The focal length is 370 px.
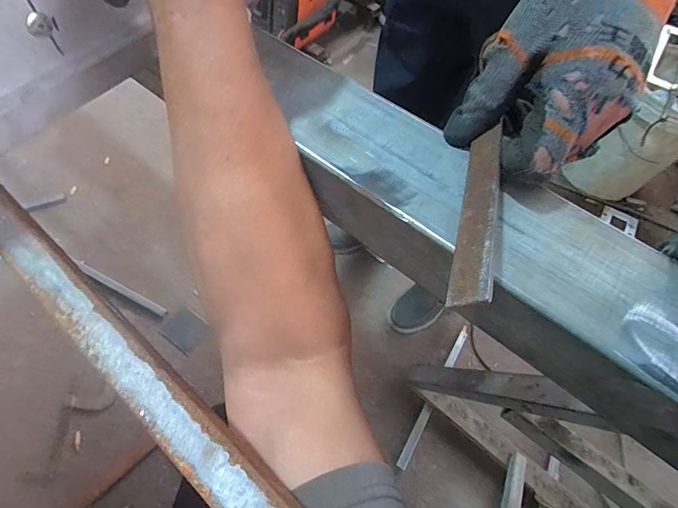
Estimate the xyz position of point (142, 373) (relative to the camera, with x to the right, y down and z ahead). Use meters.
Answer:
(-0.088, 0.053, 0.164)

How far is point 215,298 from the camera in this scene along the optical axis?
22.4 cm

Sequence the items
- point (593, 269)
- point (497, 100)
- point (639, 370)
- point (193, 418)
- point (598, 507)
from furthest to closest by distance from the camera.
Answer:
point (598, 507)
point (497, 100)
point (593, 269)
point (639, 370)
point (193, 418)

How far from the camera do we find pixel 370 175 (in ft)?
0.75

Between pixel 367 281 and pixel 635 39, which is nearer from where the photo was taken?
pixel 635 39

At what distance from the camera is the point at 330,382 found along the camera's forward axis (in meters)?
0.22

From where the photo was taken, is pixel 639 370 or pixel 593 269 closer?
pixel 639 370

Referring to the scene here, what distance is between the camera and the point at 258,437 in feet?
0.68

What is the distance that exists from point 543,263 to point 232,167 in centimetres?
18.0

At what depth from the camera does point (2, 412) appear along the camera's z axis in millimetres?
931

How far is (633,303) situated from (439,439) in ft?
2.66

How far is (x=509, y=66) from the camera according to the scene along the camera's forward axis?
21.1 centimetres

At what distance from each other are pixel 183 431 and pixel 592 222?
0.786 feet

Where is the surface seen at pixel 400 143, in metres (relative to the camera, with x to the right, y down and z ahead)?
(0.041, -0.073, 0.243)

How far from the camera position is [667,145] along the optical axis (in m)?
1.00

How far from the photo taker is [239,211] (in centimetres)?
21.1

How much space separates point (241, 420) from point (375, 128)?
0.20m

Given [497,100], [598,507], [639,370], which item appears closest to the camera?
[639,370]

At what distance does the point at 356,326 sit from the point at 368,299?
84 mm

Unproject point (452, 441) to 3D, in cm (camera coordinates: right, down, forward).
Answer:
(27.0, 44.7, 87.9)

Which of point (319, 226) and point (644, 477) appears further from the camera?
point (644, 477)

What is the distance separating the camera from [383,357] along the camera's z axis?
0.97 meters

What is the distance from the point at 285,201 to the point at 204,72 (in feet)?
0.27
